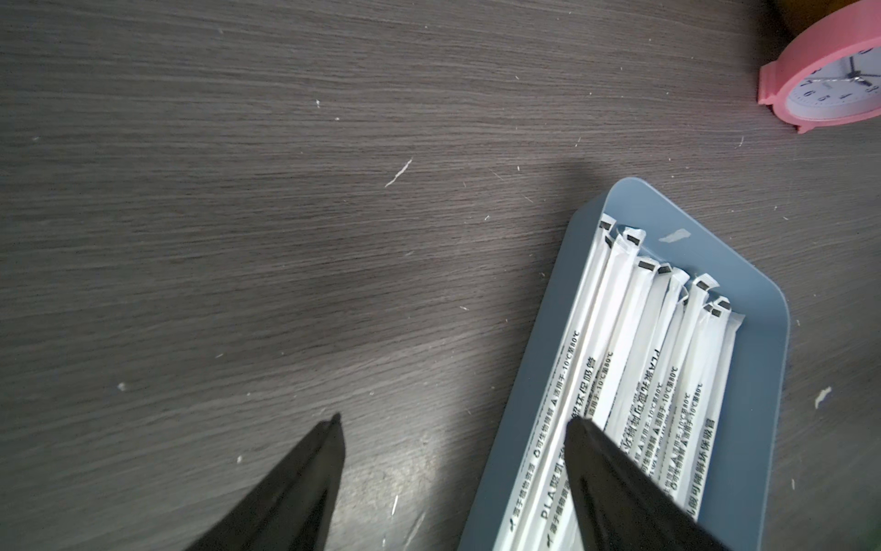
need to line up on the blue-grey storage box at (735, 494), how much each way
In m, please. Just the number. Count right and down as positive. (0.20, 0.14)
Would the gripper still be short of the blue-grey storage box after advancing 0.13 metres in the direction it points? True or false? False
